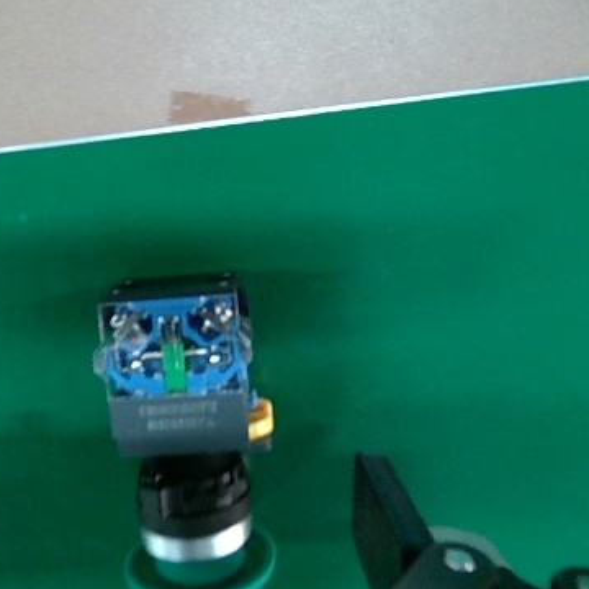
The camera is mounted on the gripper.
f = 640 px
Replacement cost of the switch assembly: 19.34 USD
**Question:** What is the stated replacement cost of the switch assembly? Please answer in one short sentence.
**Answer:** The stated replacement cost is 19.34 USD.

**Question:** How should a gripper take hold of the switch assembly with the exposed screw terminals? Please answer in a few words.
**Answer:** Gently, by the sides of its housing.

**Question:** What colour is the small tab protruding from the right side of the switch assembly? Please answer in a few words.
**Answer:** Yellow-orange.

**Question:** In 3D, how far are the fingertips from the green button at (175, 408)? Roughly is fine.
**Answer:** 27mm away.

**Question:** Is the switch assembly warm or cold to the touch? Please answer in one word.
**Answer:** Unknown

